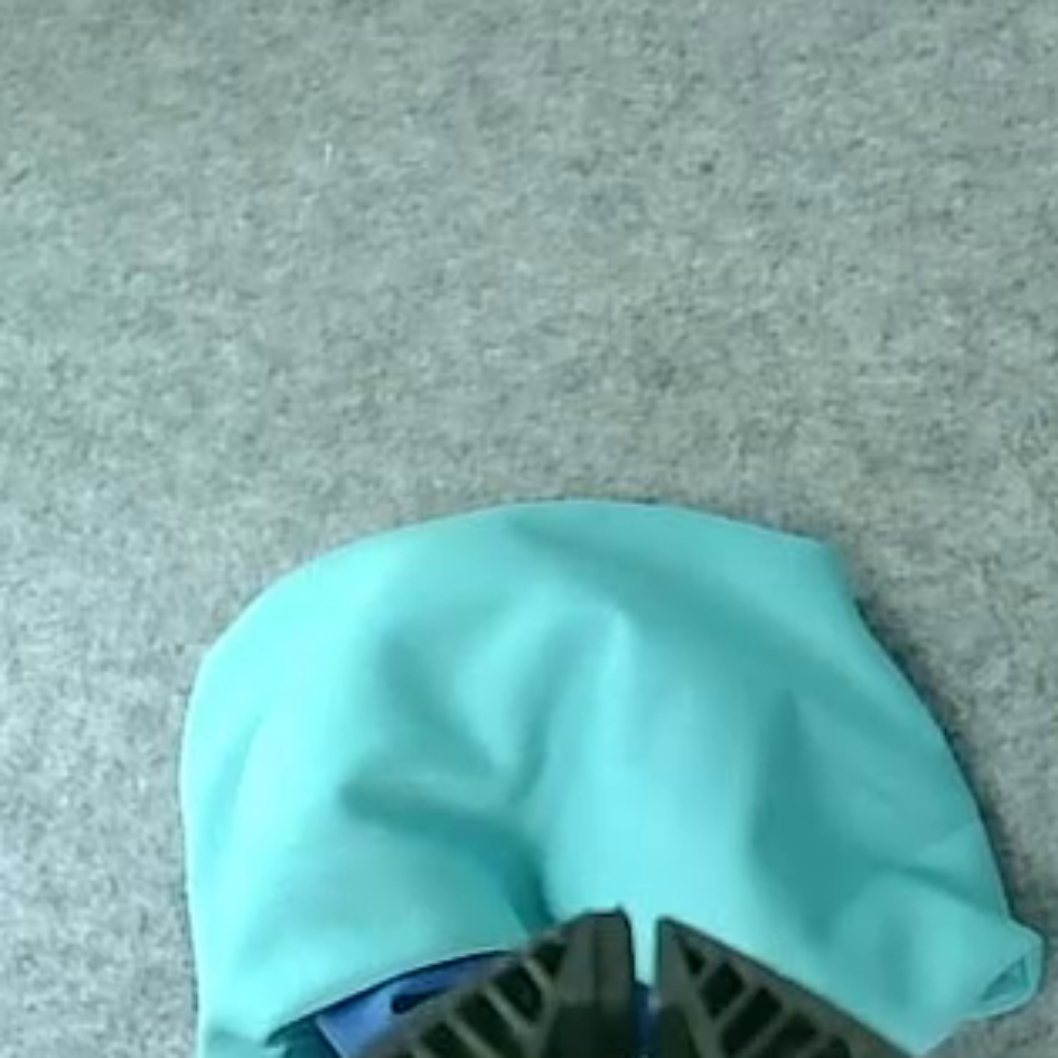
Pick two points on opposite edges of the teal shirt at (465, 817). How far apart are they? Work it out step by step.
Real span ≈ 15.9 cm
Edges: (186, 859), (944, 745)
Apparent span = sqrt((944 - 186)^2 + (859 - 745)^2) = 767 px
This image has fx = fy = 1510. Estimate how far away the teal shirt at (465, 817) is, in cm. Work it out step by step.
Distance = focal length * real span / apparent span = 1510 * 15.9 / 767 = 31.3 cm
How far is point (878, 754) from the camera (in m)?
0.319
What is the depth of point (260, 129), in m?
0.453
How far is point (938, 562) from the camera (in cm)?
36.0
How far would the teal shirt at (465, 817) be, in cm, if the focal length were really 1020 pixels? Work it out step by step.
Distance = focal length * real span / apparent span = 1020 * 15.9 / 767 = 21.1 cm
